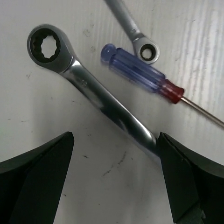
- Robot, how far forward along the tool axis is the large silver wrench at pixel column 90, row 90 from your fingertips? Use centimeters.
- approx. 4 cm
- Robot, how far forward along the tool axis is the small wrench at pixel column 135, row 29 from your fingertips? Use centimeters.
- approx. 7 cm
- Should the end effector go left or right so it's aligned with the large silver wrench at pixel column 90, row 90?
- left
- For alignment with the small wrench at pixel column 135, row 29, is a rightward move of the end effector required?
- yes
